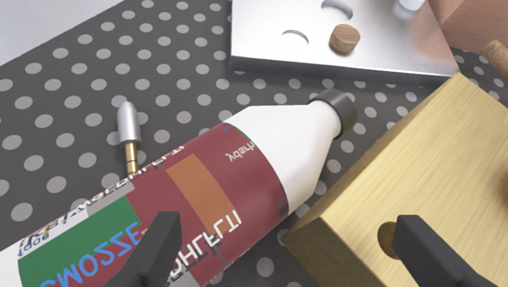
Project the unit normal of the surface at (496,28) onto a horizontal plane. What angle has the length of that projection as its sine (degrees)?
90 degrees.

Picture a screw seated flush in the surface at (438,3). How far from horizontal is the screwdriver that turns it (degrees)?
0 degrees.

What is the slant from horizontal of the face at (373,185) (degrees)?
0 degrees.

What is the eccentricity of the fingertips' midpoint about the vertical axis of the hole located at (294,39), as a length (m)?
0.162m.

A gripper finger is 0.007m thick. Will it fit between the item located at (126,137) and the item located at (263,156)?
Yes.

